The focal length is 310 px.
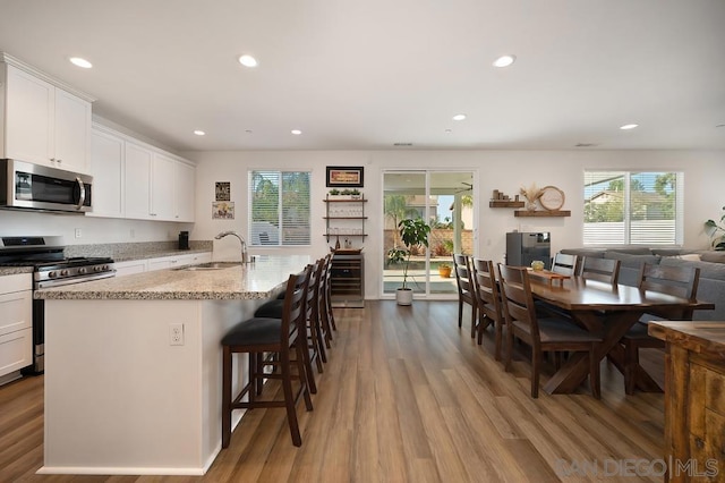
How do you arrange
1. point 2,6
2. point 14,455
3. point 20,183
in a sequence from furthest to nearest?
point 20,183, point 2,6, point 14,455

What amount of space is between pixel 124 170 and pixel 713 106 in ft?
24.1

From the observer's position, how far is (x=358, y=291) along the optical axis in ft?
16.6

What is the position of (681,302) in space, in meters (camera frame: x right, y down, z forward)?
(2.08, 0.40, 2.00)

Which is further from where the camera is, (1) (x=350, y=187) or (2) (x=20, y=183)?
(1) (x=350, y=187)

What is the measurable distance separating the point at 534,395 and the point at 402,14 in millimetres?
2848

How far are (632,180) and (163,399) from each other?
7519 mm

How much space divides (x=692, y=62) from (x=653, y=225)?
396 cm

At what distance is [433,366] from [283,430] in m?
1.42

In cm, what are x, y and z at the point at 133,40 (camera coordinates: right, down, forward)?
(-179, -157, 239)

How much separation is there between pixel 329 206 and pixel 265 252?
1435 mm

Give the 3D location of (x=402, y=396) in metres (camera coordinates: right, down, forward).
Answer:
(0.30, 1.14, 2.26)

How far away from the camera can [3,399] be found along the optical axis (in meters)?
2.25

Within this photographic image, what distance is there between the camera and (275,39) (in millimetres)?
2377

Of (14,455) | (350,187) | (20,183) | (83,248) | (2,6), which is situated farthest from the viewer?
(350,187)

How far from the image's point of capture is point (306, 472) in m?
1.54

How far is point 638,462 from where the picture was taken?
1.61 metres

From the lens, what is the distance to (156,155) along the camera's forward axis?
4.59 metres

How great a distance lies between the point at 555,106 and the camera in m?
3.64

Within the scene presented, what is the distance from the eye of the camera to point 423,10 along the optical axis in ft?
6.77

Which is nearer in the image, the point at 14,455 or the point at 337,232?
the point at 14,455

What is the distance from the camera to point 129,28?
2.26 metres

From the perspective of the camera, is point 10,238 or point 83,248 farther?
point 83,248
